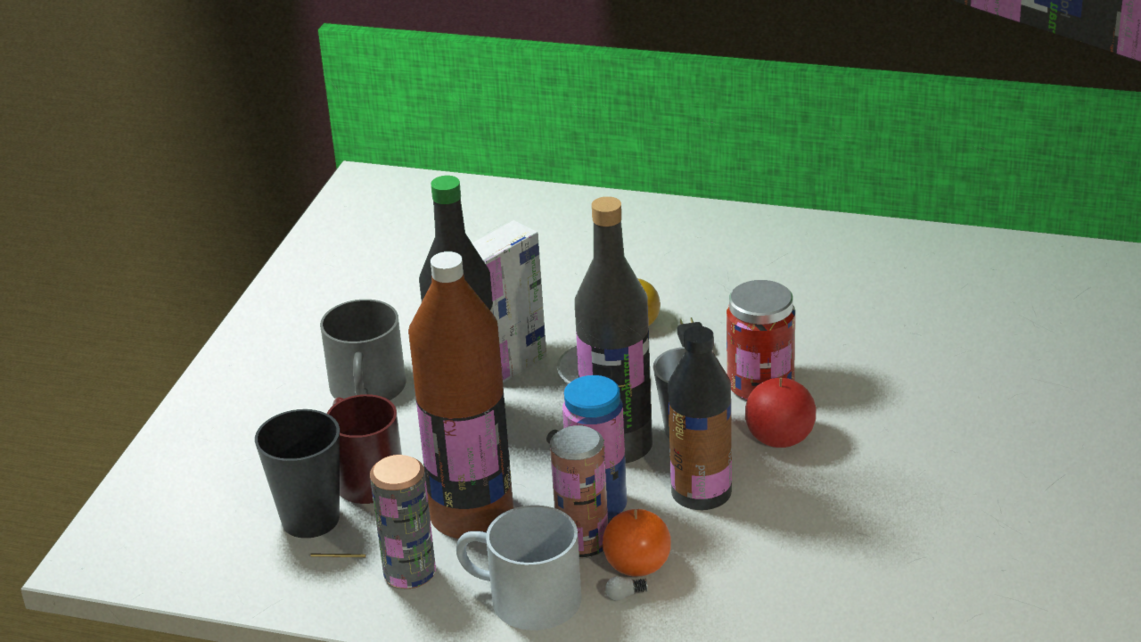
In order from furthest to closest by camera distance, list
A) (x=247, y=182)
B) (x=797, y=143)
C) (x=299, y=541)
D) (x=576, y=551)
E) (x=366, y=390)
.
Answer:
(x=247, y=182)
(x=797, y=143)
(x=366, y=390)
(x=299, y=541)
(x=576, y=551)

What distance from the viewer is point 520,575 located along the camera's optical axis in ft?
6.251

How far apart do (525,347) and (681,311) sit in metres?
0.211

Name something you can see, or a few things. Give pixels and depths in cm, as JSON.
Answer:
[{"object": "jar", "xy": [759, 335], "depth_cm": 217.2}]

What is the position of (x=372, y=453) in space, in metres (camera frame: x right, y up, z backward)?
(-0.205, -0.137, -2.081)

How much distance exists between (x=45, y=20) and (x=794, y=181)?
9.202ft

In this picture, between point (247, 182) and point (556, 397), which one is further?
point (247, 182)

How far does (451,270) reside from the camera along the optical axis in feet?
6.272

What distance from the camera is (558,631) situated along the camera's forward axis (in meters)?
1.939

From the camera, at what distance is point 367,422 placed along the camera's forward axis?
2.145 metres

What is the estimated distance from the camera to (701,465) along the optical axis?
2.046m

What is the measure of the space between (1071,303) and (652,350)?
0.498 meters

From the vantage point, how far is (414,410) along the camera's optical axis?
2.248 m

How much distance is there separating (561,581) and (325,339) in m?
0.466

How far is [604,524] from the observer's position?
2014 mm

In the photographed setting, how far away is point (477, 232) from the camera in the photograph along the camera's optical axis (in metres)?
2.557

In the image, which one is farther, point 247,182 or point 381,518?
point 247,182

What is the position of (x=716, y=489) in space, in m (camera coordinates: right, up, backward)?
(0.150, -0.174, -2.068)
